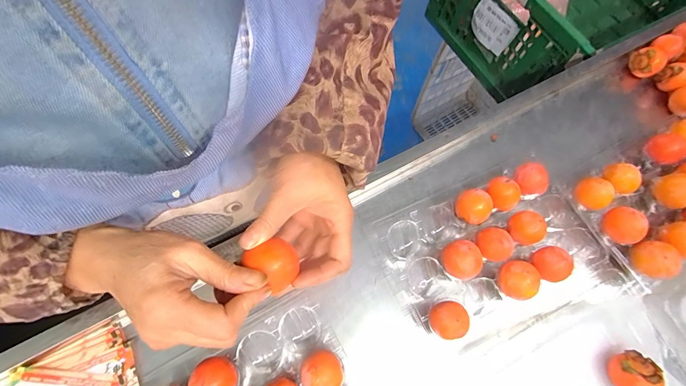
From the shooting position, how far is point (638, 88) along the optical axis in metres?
0.525

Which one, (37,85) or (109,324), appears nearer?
(37,85)

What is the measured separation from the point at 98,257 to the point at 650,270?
1.710 feet

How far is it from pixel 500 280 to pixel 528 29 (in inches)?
20.98

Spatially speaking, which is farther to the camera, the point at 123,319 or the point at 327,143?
the point at 123,319

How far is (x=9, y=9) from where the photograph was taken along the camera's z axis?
0.114m

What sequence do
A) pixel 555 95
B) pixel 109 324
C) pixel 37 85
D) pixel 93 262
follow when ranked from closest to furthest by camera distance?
pixel 37 85 < pixel 93 262 < pixel 109 324 < pixel 555 95

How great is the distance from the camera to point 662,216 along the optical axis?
0.398 m

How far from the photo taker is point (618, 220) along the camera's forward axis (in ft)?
1.251

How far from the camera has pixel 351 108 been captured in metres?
0.255

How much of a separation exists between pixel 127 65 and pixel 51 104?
3.4 centimetres

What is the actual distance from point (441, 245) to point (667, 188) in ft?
0.910

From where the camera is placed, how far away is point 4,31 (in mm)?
117

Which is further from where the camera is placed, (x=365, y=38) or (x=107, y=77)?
(x=365, y=38)

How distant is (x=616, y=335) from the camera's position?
363 millimetres

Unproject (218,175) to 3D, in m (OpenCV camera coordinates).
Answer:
(-0.104, -0.014, 0.278)

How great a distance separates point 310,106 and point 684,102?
57.1cm

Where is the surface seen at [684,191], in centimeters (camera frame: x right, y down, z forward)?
(39.8, -0.1, 38.7)

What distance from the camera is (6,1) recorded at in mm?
112

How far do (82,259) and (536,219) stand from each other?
1.378 feet

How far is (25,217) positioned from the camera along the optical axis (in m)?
0.163

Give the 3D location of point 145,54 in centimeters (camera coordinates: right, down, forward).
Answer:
(-8.3, -5.8, 14.0)

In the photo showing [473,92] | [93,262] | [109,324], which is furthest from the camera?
[473,92]
